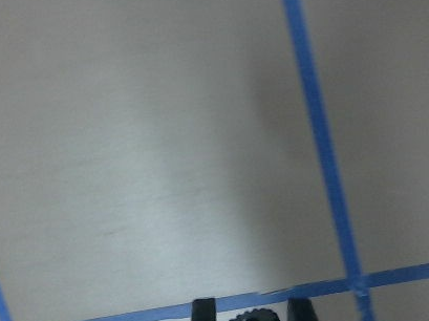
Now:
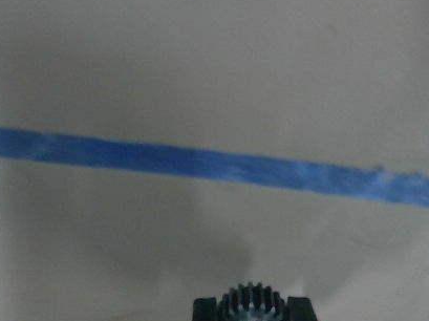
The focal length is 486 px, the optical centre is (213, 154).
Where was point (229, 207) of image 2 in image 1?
out of view
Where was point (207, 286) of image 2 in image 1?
out of view
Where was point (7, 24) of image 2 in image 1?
out of view
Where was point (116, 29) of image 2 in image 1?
out of view
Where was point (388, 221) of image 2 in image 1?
out of view
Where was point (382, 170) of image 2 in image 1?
out of view
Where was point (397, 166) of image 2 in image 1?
out of view
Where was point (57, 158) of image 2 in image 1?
out of view
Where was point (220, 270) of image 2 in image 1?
out of view
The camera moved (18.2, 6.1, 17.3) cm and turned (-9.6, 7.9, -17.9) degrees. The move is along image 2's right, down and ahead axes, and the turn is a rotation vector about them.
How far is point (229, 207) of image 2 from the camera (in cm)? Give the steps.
In image 1: out of view, so can't triangulate
Depth by eye ≈ 16.1 cm
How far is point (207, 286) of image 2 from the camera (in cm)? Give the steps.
In image 1: out of view, so can't triangulate
Depth by eye ≈ 17.2 cm
